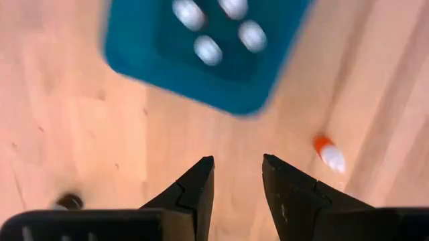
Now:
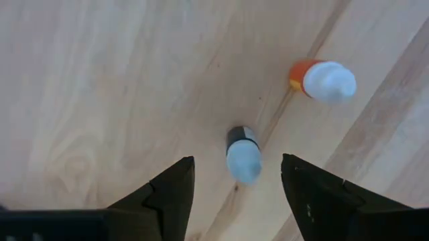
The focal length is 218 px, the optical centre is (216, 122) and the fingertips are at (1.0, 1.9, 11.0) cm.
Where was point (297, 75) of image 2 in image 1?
[316, 146]
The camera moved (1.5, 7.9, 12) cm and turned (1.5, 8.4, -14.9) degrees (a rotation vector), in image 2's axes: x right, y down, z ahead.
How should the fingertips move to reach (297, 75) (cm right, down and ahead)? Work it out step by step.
Match in image 1: (316, 146)
Lens distortion: small
With the camera's turn undone = (316, 146) rotated by (-1.5, -8.4, 14.9) degrees = (271, 170)
Disparity in y = 170 - 75 = 95 px
Pixels from centre = 170 - 122 = 48 px
Depth = (focal length × move down - pixels from centre × move ahead) / disparity = (218 × 7.9 - 48 × 12) / 95 = (1722.2 - 576) / 95 = 1146.2 / 95 = 12.1 cm
Right of the camera = (x - centre x) × depth / focal length = (297 - 216) × 12.1 / 218 = 4.5 cm
Down from the camera = (y - centre y) × depth / focal length = (75 - 122) × 12.1 / 218 = -2.6 cm
From the fingertips = (right, down, depth) - fingertips = (4.5, -2.6, 12.1) - (1.0, 1.9, 11.0) = (3.5, -4.5, 1.1) cm
If I closed now, would that point be between the fingertips? no
